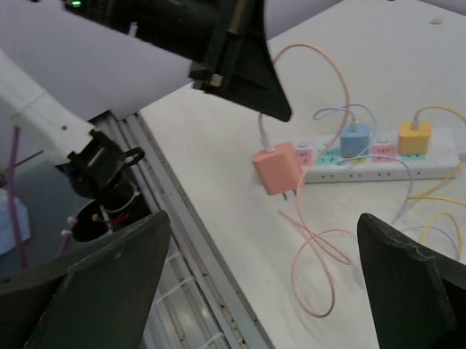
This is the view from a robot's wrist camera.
Input: With the picture turned half a revolution, where would the gripper lie relative to the white power strip, right or left?
Output: Right.
Input: Would you be wrong to say the white power strip is in neither the centre nor the left of the picture?
Output: No.
Input: Which of the image's two halves, left or right, should you print if you want the yellow plug out of the print?
Output: Left.
